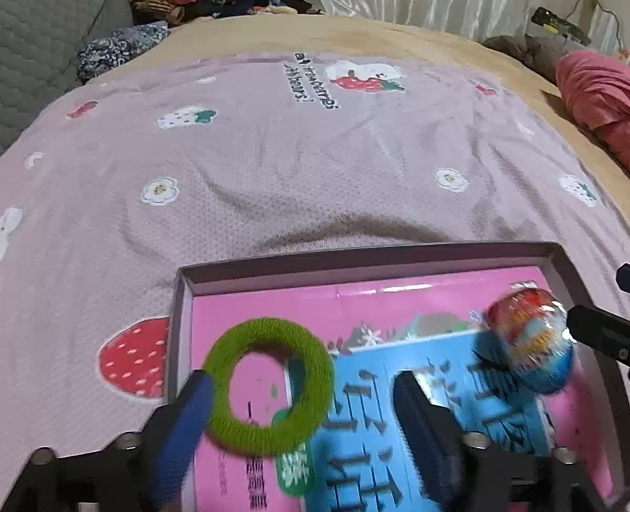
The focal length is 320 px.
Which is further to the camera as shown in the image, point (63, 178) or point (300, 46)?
point (300, 46)

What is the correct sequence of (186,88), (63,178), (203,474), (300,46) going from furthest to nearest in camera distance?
(300,46) > (186,88) > (63,178) > (203,474)

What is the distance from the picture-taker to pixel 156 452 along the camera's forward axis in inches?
2.53

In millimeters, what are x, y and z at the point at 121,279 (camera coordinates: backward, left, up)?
(-209, 143, -14)

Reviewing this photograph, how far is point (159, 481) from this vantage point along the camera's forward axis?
0.06m

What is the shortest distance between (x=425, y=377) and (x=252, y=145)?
0.850 ft

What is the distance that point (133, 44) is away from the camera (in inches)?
26.22

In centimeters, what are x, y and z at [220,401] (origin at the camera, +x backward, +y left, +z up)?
(-14.9, 4.9, -7.4)

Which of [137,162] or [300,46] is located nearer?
[137,162]

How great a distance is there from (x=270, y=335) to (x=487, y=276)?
172 mm

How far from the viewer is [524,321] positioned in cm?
16.3

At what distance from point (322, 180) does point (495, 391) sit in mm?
215

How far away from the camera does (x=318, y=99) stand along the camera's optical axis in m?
0.40

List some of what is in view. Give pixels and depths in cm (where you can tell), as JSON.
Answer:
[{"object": "purple box", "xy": [363, 259], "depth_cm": 21.1}, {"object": "egg", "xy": [528, 345], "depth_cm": 15.7}, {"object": "green hair ring", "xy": [268, 387]}, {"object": "purple strawberry-print sheet", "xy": [258, 183], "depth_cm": 26.9}]

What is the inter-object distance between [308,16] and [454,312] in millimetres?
1230

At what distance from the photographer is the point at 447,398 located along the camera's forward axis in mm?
172

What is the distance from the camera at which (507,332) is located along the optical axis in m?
0.17

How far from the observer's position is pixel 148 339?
0.19 metres
